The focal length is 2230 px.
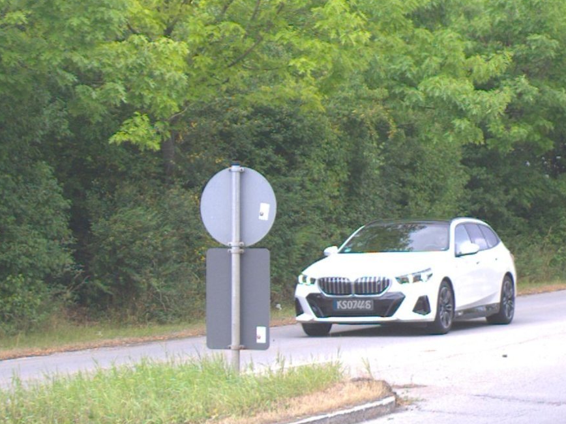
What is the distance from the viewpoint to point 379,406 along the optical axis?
50.9 ft

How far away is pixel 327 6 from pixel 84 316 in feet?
22.1

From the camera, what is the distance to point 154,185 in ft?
111

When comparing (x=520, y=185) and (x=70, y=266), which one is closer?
(x=70, y=266)

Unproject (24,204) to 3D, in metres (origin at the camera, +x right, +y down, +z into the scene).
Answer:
(-3.34, -0.10, 28.77)

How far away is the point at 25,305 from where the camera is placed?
28894mm

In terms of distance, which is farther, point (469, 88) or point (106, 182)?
point (469, 88)

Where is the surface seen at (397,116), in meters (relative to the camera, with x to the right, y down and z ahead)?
(2.07, -1.70, 40.36)

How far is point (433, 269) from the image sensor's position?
28.2 metres

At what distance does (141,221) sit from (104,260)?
77.6 inches

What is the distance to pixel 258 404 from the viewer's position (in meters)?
14.9

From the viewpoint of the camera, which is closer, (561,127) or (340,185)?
(340,185)

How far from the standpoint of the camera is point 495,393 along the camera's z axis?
56.8 ft

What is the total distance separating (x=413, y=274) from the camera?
92.2ft

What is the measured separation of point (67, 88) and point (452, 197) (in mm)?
17116

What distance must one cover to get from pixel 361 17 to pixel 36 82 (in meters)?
6.53

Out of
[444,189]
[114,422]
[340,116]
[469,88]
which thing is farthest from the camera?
[444,189]

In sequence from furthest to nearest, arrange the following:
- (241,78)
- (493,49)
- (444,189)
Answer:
1. (493,49)
2. (444,189)
3. (241,78)

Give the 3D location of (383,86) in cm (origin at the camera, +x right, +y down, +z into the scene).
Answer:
(181, -224, 4030)

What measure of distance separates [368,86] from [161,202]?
817 cm

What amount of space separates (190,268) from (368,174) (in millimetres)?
8542

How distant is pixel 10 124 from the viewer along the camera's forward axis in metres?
28.2

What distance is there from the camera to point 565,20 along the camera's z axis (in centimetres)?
5083
